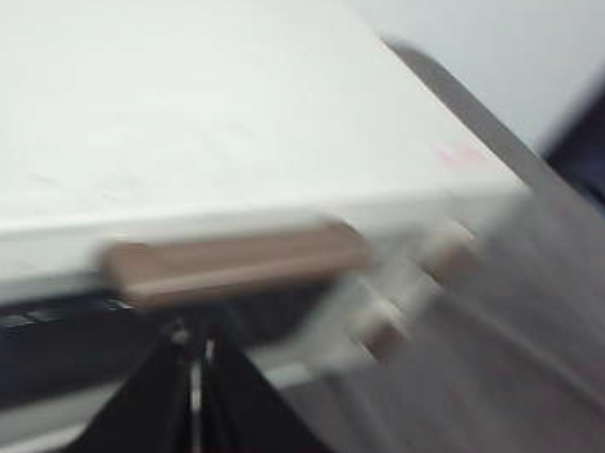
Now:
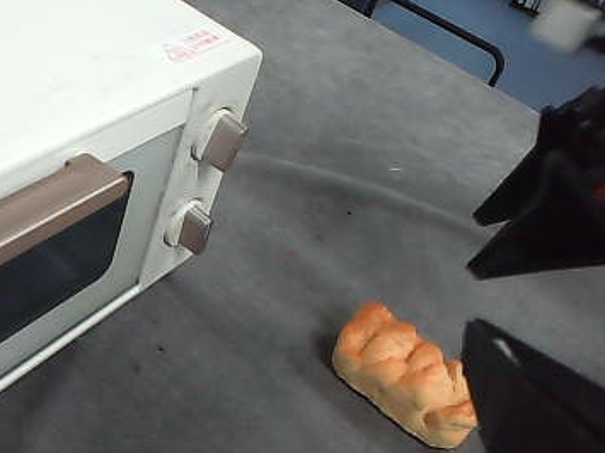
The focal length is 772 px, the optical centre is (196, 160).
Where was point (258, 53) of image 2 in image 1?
[517, 186]
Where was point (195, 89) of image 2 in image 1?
[451, 195]
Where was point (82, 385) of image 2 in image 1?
hidden
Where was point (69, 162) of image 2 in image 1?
[327, 222]
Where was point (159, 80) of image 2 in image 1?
[422, 177]
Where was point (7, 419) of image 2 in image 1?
hidden
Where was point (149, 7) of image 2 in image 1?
[421, 108]
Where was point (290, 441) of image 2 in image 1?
out of view
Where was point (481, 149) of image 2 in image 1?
out of view
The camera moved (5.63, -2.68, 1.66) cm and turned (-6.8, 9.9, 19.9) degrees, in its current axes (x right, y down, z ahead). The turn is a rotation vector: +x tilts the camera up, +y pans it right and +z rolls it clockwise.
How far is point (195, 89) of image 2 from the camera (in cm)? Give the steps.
Same point in image 1: (451, 195)
Lens distortion: small
Without the rotation = (451, 195) rotated by (6.8, -9.9, -19.9) degrees = (295, 42)
Parallax in x = 295 − 195 = 100 px
Pixels from centre = 295 − 196 = 99 px
Depth = (focal length × move right − pixels from centre × move ahead) ÷ parallax = (772 × 5.63 − 99 × 1.66) ÷ 100 = (4346.36 − 164.34) ÷ 100 = 4182.02 ÷ 100 = 41.8 cm
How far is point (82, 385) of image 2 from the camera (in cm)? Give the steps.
Same point in image 1: hidden, so can't triangulate
Depth by eye ≈ 49.3 cm
